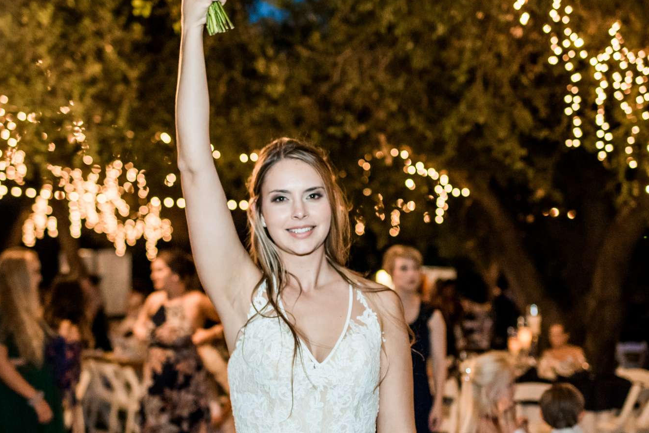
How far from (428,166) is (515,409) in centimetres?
652

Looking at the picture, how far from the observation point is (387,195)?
1225cm

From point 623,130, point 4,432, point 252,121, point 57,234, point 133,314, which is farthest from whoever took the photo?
point 57,234

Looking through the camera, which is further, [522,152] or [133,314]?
[133,314]

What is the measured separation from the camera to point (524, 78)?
10.5 meters

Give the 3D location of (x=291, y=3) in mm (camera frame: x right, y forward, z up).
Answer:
(-347, 11343, 2234)

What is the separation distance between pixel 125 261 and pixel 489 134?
26359mm

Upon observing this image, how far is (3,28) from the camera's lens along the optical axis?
10379 millimetres

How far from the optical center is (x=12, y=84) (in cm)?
1047

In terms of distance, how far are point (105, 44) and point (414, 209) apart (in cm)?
459

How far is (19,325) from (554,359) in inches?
183

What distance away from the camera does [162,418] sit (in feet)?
23.6

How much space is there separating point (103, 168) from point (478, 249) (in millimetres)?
8433

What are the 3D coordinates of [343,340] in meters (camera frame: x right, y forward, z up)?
(0.04, 2.39, -0.28)

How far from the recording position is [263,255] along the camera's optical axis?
2.52 m

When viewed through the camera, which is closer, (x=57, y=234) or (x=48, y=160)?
(x=48, y=160)

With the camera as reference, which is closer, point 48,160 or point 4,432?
point 4,432

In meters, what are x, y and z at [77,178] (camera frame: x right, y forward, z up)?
(-3.05, 13.31, 0.46)

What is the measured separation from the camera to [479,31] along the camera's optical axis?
10086mm

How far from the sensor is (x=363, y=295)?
2490 mm

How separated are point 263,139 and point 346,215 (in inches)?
346

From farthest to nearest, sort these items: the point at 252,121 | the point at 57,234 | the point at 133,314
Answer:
the point at 57,234, the point at 133,314, the point at 252,121

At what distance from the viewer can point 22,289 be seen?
6259 mm
